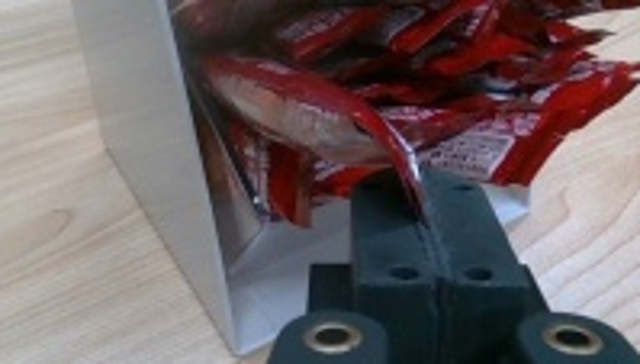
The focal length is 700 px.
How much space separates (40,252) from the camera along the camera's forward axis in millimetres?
265

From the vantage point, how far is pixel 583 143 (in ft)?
1.073

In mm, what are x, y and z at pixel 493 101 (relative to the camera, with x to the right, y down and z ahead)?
(47, -22, 189)

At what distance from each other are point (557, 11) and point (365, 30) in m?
0.079

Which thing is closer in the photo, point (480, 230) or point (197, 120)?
point (480, 230)

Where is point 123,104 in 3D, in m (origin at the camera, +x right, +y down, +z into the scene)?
(-0.069, -0.027, 0.249)

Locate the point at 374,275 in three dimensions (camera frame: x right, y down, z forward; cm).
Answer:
(0.7, 1.1, 8.5)

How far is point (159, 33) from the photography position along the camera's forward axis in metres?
0.181

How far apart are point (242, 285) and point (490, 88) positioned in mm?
117

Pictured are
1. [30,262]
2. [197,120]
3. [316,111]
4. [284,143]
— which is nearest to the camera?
[316,111]

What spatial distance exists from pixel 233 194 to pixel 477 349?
12.6 cm

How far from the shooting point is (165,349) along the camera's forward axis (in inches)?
9.33

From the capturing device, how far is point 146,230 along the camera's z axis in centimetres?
27.5

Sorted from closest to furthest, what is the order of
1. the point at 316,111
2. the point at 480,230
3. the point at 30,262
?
1. the point at 480,230
2. the point at 316,111
3. the point at 30,262

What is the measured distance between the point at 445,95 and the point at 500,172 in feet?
0.105

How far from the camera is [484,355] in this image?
0.271ft

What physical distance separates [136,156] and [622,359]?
0.215 meters

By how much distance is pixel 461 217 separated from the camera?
102mm

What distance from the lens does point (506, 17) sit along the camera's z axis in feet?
0.643

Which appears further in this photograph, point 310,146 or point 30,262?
point 30,262

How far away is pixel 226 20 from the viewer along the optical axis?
175 mm

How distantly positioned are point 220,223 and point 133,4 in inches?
2.66

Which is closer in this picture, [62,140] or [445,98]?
[445,98]
